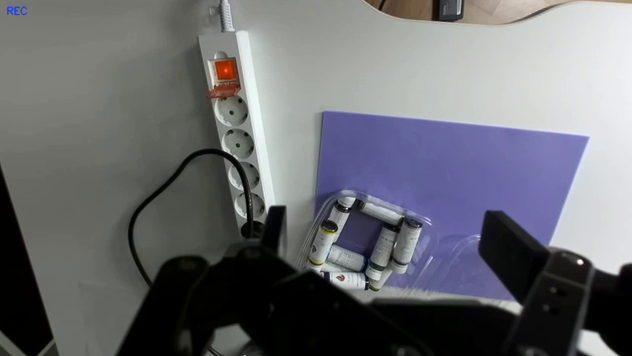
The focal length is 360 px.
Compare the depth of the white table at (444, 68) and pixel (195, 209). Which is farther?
pixel (195, 209)
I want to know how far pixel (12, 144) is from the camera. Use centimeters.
52.4
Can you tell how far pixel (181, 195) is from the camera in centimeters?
52.7
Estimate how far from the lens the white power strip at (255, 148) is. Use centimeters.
44.2
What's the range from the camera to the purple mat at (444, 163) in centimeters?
46.8
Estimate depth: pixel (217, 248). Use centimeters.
55.6
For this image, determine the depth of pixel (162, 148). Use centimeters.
50.0
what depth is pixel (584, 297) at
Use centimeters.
9.0
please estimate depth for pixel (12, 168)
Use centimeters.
54.2
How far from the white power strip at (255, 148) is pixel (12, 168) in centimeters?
39.4
